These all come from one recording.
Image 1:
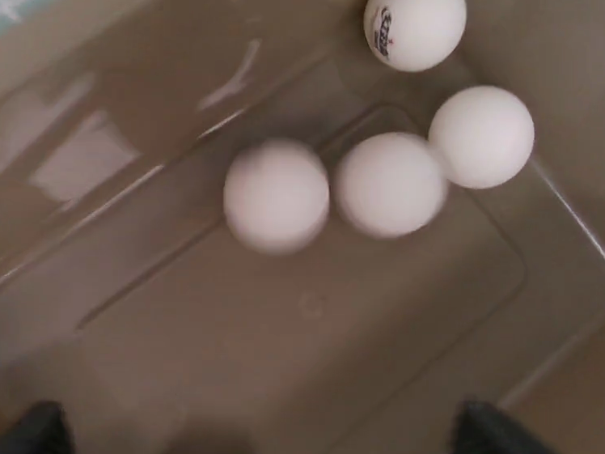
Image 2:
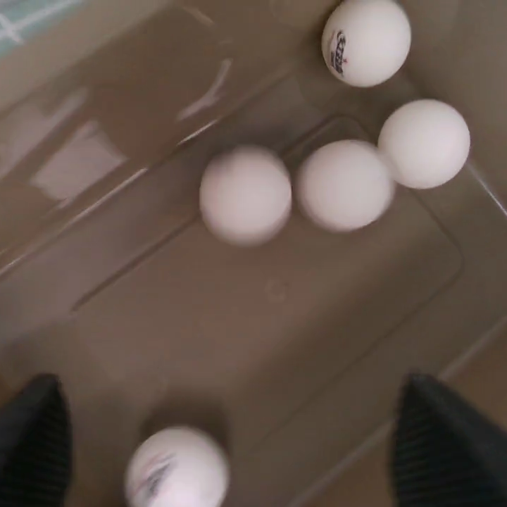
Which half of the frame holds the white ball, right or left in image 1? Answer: Right.
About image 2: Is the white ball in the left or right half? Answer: Right.
